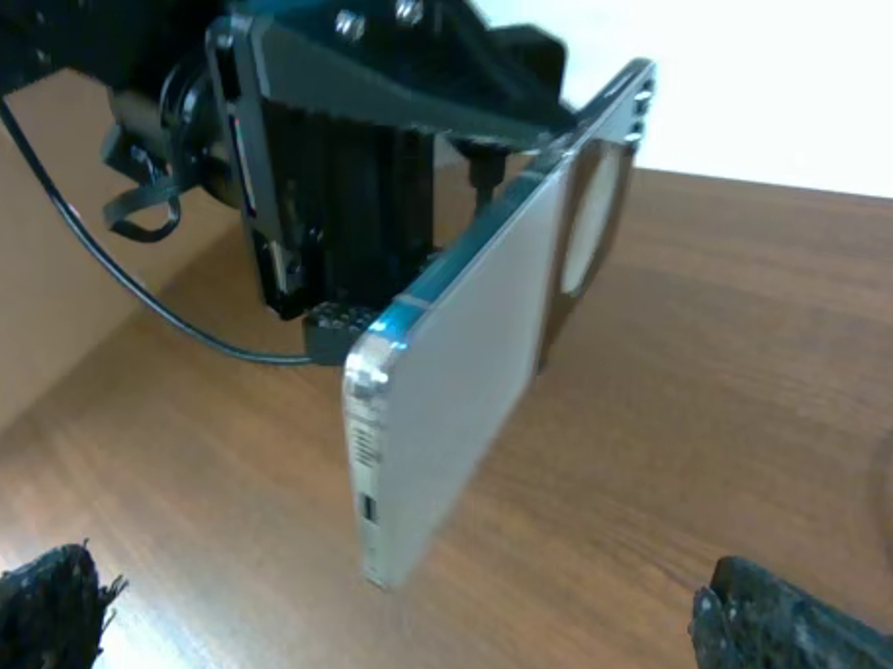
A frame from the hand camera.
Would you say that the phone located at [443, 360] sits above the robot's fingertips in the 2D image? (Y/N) Y
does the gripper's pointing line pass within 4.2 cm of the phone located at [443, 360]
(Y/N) Y
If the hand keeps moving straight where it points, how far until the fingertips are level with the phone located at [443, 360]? ~4.0 cm
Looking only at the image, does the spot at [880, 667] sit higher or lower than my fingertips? lower
